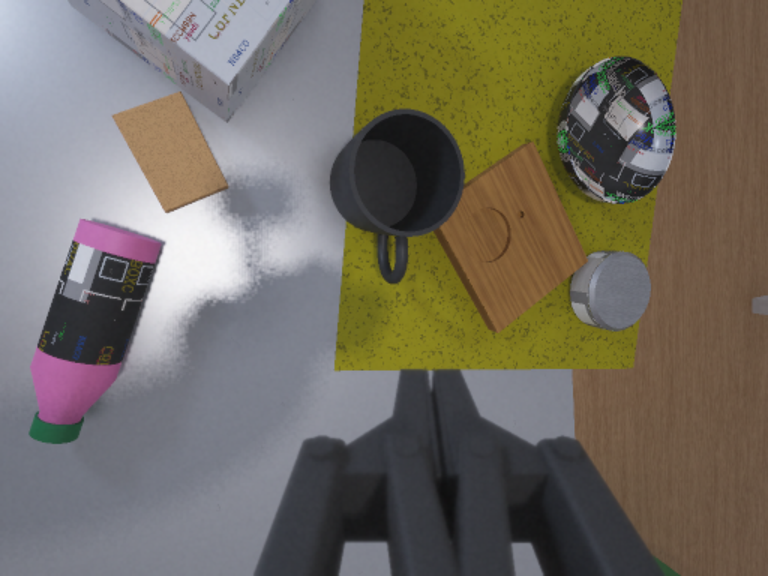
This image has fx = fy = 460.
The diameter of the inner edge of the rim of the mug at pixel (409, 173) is 8.6 centimetres.
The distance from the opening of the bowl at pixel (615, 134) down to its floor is 3.4 centimetres.
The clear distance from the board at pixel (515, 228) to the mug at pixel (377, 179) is 0.8 centimetres.
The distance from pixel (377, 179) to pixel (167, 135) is 17.1 centimetres.
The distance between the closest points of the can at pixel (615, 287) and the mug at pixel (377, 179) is 19.5 centimetres.
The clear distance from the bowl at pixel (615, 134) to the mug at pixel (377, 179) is 13.7 centimetres.
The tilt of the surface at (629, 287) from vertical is 90 degrees.
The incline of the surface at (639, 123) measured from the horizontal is 34 degrees.
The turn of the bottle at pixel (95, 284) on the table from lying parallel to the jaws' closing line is 70 degrees.
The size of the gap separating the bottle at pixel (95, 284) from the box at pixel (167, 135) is 2.3 centimetres.
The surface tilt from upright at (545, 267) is 90 degrees.
